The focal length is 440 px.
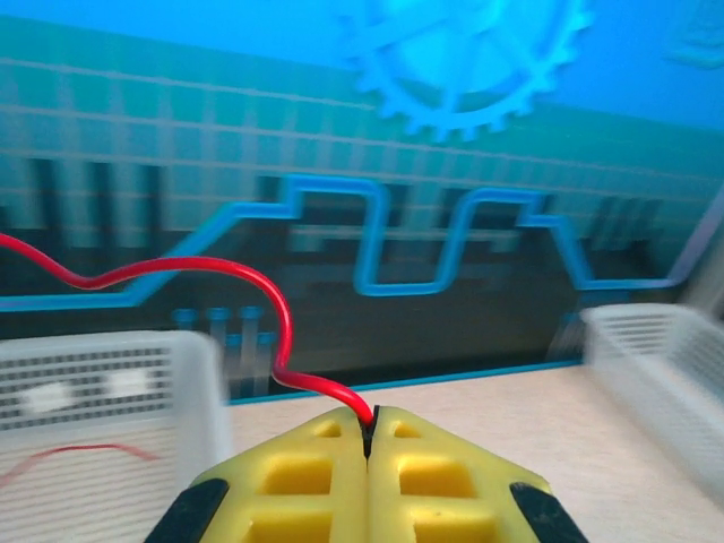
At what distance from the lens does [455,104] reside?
473mm

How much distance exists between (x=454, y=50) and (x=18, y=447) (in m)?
0.599

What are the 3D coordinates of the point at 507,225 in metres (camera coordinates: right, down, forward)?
(0.193, -0.060, 0.583)

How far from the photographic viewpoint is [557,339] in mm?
750

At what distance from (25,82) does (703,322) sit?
3.243 feet

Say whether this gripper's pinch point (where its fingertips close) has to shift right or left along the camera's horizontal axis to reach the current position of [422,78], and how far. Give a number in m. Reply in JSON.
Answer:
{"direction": "right", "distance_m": 0.060}

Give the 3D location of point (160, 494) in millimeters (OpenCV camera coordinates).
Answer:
(-199, 221, 430)

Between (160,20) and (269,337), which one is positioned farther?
(269,337)

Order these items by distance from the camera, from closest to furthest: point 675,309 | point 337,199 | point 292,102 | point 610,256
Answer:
point 292,102, point 337,199, point 610,256, point 675,309

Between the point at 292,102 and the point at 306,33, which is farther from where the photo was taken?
the point at 292,102

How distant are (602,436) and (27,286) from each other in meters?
0.726

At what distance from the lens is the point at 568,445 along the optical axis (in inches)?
23.28

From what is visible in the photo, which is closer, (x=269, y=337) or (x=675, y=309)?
(x=269, y=337)

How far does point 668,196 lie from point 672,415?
0.318 metres

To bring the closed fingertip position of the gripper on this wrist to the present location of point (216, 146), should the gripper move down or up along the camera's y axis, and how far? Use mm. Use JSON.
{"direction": "up", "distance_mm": 152}

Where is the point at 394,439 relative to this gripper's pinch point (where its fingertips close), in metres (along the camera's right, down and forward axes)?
(0.004, -0.005, -0.018)

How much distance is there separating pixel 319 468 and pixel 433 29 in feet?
1.481

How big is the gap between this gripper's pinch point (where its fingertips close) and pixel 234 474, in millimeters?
35

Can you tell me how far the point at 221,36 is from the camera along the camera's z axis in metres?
0.372

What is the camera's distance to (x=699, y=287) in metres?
0.785

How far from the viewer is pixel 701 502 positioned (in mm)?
546

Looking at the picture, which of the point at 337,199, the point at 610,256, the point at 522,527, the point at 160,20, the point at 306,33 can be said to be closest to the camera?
the point at 522,527

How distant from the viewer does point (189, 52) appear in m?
0.370

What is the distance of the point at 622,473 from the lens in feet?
1.854

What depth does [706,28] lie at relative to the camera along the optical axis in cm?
52.6

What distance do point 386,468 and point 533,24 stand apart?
515 millimetres

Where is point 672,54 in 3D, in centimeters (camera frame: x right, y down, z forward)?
(37.7, -26.3, 53.0)
